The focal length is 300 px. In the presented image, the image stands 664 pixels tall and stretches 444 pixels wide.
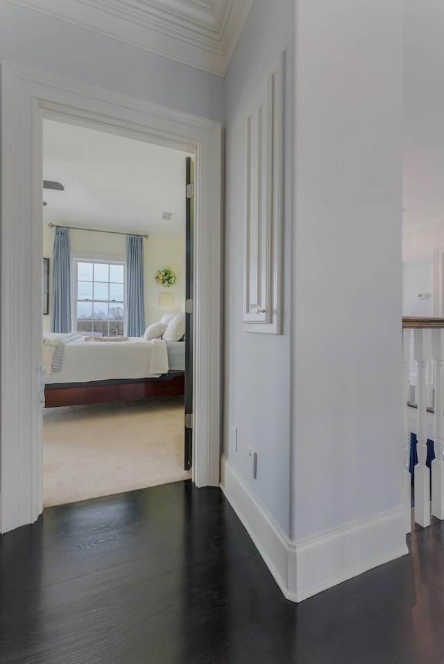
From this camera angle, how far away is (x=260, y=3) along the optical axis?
1397mm

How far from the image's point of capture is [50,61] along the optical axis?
152cm

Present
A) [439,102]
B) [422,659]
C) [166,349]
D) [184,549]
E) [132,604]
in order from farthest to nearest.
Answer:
[166,349]
[439,102]
[184,549]
[132,604]
[422,659]

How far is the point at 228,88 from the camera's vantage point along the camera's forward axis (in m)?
1.82

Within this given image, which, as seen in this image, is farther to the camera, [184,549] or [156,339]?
[156,339]

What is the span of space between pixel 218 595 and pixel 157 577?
26cm

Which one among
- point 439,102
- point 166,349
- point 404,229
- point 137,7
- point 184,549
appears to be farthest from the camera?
point 404,229

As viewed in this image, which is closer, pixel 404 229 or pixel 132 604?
pixel 132 604

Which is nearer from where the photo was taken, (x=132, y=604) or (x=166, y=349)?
(x=132, y=604)

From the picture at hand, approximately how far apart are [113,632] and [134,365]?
2.52m

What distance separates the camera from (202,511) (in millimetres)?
1629

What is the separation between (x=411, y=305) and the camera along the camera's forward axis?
5.52 metres

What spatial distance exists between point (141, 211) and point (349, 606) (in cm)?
520

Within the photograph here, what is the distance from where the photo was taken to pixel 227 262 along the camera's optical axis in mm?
1855

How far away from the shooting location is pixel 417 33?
176 cm

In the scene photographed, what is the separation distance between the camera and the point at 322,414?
1168 millimetres

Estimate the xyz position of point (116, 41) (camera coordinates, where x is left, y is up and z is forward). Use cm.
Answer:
(57, 156, 163)

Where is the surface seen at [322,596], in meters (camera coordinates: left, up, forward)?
(-0.37, -0.97, 1.11)

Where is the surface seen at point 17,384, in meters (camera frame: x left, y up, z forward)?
(1.01, -0.26, 1.50)

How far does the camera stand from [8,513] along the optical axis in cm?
148

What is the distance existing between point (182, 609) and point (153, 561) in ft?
0.89

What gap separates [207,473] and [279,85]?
2.00m

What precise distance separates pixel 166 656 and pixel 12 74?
240 centimetres
